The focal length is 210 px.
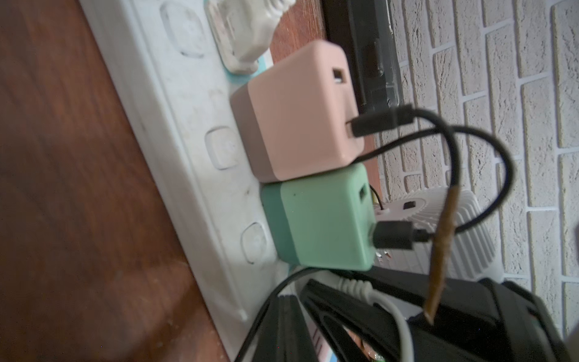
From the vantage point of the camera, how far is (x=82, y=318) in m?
0.063

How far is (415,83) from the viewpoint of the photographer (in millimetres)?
538

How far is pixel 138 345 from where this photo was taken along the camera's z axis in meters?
0.076

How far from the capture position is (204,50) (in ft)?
0.256

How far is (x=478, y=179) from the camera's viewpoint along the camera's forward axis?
515mm

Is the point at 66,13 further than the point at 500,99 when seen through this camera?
No

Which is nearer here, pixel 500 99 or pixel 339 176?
pixel 339 176

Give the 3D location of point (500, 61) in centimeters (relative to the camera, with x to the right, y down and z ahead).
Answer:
(45.3, -24.0, 45.4)

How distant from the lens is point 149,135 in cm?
7.2

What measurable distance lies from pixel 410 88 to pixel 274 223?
1.991 ft

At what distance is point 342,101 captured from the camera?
0.073 meters

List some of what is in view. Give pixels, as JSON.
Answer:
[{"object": "white plug", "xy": [353, 287]}]

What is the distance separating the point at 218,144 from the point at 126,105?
3.5cm

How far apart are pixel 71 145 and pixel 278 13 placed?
0.079 meters

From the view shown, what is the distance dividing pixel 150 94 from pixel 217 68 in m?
0.028

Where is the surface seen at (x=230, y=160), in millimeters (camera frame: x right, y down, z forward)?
(-24, -8, 83)

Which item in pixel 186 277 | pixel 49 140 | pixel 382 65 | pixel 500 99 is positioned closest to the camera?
pixel 49 140

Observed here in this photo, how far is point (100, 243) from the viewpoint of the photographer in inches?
2.65
